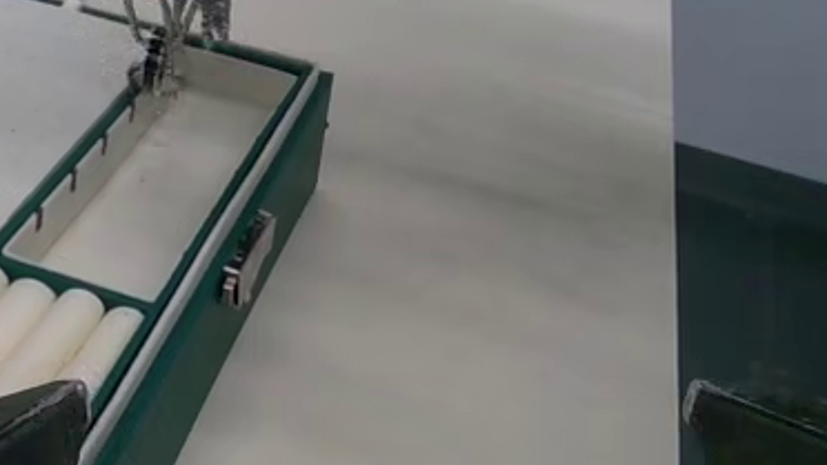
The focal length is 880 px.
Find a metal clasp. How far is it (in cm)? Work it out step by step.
Pixel: (247, 268)
Edge pixels: (230, 306), (265, 212)
Span in the image = sqrt((265 - 230)**2 + (306 - 212)**2) = 100 px
Actual span ~ 3.4 cm
Depth = focal length * actual span / span in the image = 880 * 3.4 / 100 = 29.9 cm
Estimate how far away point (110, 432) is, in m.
0.222
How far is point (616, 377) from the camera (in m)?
0.331
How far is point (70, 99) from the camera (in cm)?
31.8
